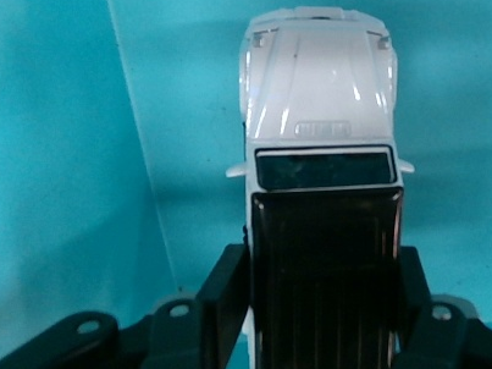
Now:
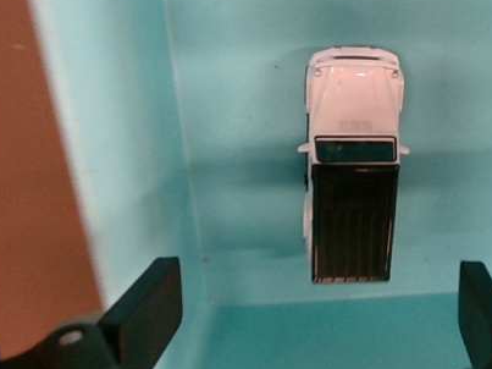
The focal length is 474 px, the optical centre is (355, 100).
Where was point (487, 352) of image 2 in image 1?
on the gripper
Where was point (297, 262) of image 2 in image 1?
hidden
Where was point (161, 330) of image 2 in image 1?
on the gripper
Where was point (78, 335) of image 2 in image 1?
on the gripper
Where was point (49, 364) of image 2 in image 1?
on the gripper
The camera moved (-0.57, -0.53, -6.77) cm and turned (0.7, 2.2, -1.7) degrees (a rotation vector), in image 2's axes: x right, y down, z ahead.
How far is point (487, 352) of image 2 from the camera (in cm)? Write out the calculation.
Match in image 1: it moves with the camera, so can't triangulate
Estimated depth ≈ 11.6 cm
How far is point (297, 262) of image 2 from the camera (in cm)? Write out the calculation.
Match in image 1: hidden, so can't triangulate
Estimated depth ≈ 30.9 cm
